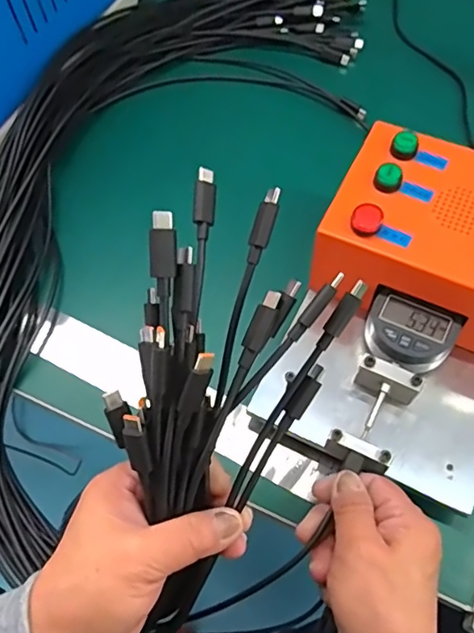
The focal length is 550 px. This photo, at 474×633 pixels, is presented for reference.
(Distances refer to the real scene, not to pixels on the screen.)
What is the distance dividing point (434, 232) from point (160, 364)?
20.6cm

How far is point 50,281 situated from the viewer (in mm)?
438

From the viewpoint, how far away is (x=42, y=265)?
0.440 meters

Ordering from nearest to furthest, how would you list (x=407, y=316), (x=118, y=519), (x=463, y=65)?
1. (x=118, y=519)
2. (x=407, y=316)
3. (x=463, y=65)

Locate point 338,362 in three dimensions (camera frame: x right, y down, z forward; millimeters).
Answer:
(68, 32, 373)

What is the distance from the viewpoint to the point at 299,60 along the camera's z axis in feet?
1.845

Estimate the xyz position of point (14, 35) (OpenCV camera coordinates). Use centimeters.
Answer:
(-17.9, -22.4, 46.1)

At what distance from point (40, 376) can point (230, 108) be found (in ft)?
0.996

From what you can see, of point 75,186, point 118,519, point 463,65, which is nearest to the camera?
point 118,519

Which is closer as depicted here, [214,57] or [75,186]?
[75,186]

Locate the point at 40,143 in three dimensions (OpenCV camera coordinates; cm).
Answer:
(-16.6, -14.4, 47.8)

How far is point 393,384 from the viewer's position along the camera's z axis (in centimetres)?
34.6

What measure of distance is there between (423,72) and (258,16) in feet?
0.569

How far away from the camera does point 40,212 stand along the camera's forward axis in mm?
459

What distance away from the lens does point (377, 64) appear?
1.824ft

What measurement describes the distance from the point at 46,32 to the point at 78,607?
0.465 metres

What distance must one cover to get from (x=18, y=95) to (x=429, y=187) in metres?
0.353

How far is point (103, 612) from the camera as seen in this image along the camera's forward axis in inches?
8.81

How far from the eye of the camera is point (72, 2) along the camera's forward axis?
1.683 ft

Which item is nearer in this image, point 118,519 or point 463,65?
point 118,519

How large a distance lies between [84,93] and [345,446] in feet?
1.258

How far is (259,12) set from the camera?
1.895 feet

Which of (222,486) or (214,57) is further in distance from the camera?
(214,57)
